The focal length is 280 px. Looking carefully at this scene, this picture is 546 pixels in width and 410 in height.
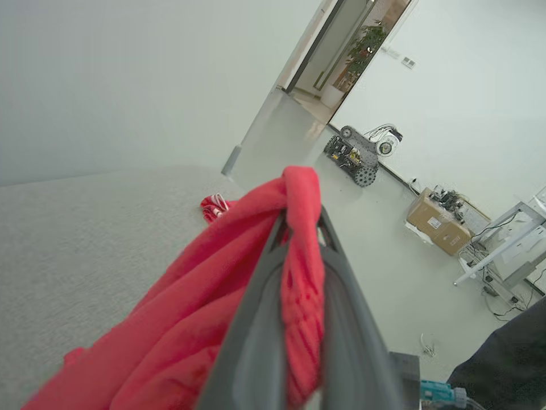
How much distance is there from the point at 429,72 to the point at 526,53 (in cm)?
97.7

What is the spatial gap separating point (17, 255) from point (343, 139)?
2665 mm

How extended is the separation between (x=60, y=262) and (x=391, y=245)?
227.6cm

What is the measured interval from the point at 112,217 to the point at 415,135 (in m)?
3.70

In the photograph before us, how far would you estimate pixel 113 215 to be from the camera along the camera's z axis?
417mm

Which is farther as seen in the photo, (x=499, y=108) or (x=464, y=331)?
(x=499, y=108)

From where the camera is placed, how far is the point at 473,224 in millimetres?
2985

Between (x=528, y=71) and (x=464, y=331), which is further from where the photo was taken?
(x=528, y=71)

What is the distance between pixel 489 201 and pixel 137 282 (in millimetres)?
3884

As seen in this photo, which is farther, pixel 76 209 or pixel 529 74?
pixel 529 74

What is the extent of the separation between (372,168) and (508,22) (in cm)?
223.8

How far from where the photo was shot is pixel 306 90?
432.5 centimetres

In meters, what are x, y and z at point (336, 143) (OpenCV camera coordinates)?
(0.646, -0.622, 2.711)

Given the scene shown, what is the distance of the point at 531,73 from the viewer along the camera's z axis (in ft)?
8.59

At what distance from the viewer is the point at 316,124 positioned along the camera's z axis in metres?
3.78

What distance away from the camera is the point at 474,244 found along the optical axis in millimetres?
3029

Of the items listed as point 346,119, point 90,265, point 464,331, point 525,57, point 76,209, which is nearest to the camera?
point 90,265

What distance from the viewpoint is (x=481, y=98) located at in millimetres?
2908

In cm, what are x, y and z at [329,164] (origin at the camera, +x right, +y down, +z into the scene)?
(59.9, -42.5, 285.0)

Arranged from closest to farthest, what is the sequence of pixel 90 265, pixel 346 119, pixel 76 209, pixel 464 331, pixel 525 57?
pixel 90 265 < pixel 76 209 < pixel 464 331 < pixel 525 57 < pixel 346 119

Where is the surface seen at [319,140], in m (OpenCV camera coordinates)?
(0.571, -0.773, 3.265)

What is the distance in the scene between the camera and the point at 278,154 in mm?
2351

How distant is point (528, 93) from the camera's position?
8.775 feet
